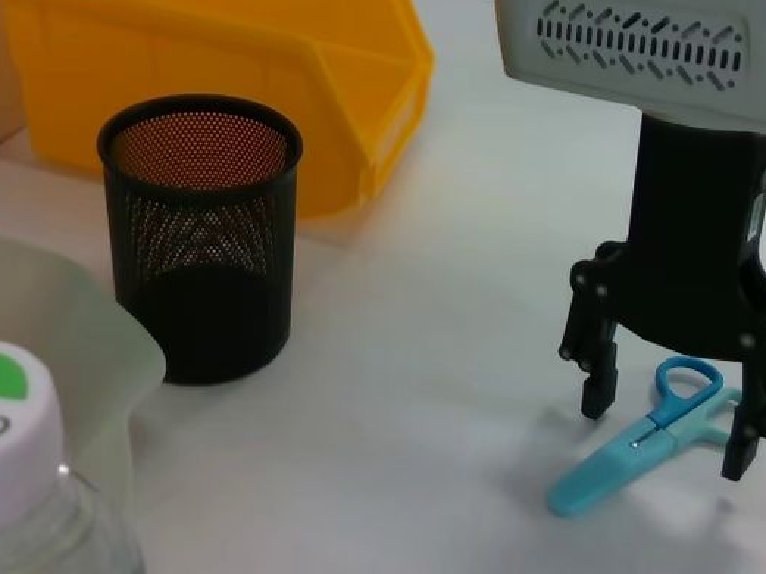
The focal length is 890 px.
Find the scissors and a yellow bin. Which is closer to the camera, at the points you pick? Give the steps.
Scissors: at (640, 439), depth ≈ 39.4 cm
Yellow bin: at (197, 44), depth ≈ 45.2 cm
Compare the depths: 39.4 < 45.2
Closer: scissors
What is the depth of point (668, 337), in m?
0.343
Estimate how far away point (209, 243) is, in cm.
36.0
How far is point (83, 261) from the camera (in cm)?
46.3
